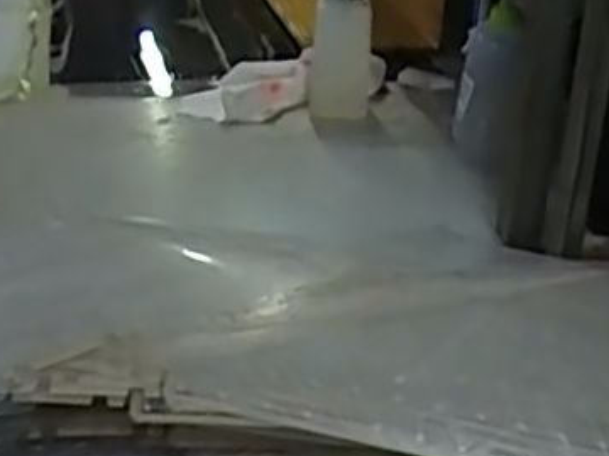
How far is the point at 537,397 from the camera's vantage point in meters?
0.458

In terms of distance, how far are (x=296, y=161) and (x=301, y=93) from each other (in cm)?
11.3

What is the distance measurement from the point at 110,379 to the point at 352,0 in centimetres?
56.7

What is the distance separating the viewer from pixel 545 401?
45.8 cm

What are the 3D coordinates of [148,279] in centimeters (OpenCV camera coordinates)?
(-7.8, 2.6, 50.3)

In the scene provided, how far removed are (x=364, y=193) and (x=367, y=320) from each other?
1.063ft

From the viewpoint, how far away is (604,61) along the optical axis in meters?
0.576

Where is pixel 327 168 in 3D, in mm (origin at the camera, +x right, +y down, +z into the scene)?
(20, -52, 867)

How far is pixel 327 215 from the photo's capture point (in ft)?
2.552

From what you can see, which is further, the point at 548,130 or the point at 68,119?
the point at 68,119

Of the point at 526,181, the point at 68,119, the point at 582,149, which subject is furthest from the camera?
the point at 68,119

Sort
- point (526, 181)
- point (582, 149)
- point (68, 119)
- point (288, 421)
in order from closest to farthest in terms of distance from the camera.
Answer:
point (288, 421) → point (582, 149) → point (526, 181) → point (68, 119)

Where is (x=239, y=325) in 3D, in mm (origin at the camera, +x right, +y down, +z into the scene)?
(-32, 48, 491)

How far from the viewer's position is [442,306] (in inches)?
20.23

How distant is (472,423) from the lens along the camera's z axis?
445 millimetres

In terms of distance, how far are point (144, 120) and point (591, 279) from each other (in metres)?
0.442

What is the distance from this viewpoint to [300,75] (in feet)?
3.135

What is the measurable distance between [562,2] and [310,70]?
0.355m

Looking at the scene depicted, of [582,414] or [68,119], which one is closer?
[582,414]

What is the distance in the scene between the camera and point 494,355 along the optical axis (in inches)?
18.69

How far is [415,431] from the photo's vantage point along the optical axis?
0.437m

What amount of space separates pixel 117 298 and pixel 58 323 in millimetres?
30

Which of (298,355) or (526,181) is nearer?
(298,355)
